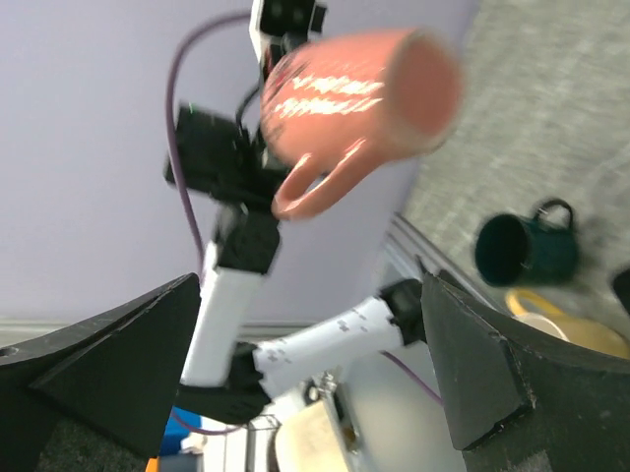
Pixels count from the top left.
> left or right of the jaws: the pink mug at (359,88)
right
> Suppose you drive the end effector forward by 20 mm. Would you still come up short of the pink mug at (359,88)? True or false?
true
